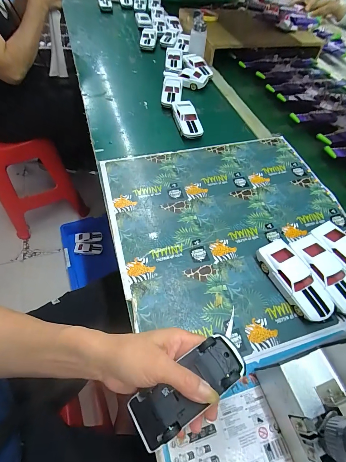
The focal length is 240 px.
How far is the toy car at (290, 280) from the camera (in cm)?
37.1
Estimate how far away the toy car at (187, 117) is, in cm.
58.7
